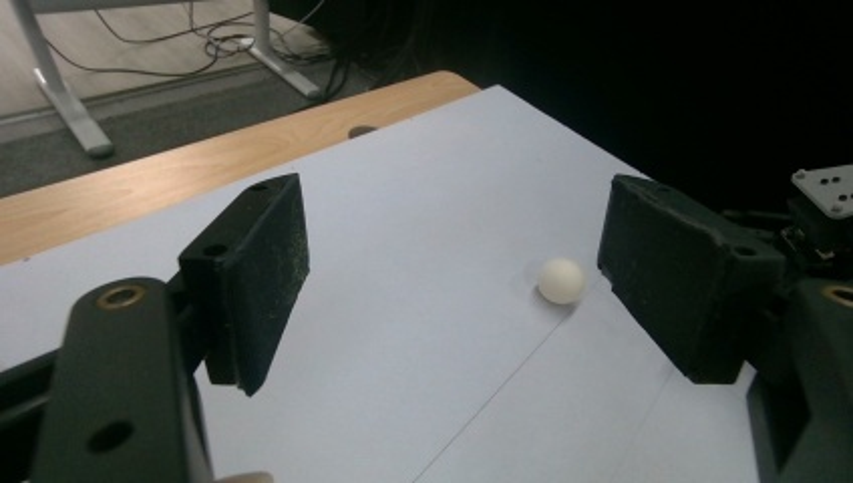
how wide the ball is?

4.3 centimeters

